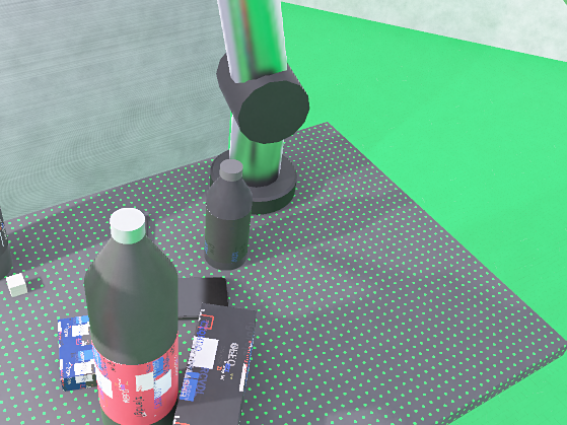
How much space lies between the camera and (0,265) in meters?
0.930

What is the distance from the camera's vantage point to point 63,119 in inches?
55.28

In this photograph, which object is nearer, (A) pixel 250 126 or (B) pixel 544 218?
(A) pixel 250 126

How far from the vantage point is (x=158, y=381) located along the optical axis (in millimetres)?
722

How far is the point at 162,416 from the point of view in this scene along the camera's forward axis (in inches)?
30.40

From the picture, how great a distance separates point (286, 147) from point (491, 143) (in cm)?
166.7

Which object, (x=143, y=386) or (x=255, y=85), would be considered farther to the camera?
(x=255, y=85)

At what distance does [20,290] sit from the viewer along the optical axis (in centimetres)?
92.3

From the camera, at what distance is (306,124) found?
265.8cm

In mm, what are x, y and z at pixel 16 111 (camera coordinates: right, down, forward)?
(-510, -194, 1334)

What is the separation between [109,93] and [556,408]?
1367 millimetres

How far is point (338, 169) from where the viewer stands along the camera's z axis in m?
1.196

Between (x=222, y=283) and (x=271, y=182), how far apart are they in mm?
202

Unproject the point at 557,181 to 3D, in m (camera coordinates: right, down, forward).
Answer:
(0.991, -0.114, 2.557)

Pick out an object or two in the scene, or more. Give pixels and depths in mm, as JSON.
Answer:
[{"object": "box", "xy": [213, 385], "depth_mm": 779}, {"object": "bottle", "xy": [227, 218], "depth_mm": 931}, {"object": "cube", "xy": [16, 285], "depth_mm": 914}]

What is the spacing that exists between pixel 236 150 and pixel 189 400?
418mm

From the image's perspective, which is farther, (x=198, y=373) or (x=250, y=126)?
(x=250, y=126)

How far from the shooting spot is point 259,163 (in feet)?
3.460
